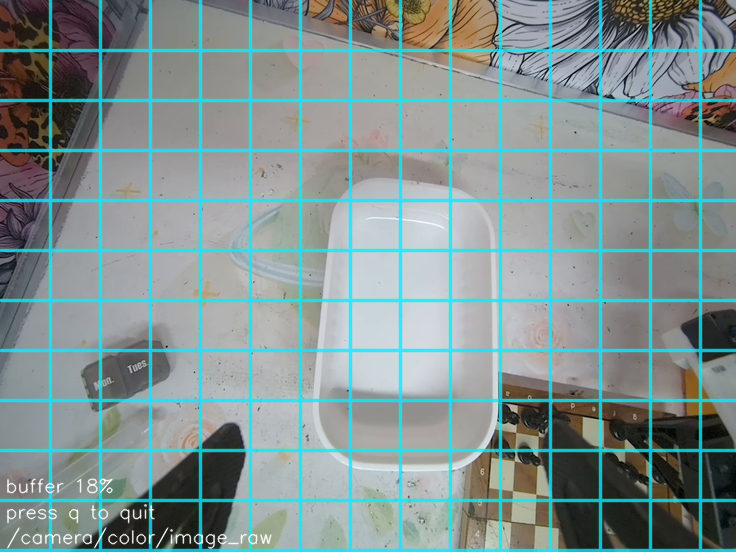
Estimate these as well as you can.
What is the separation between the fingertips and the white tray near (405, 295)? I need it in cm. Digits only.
25.7
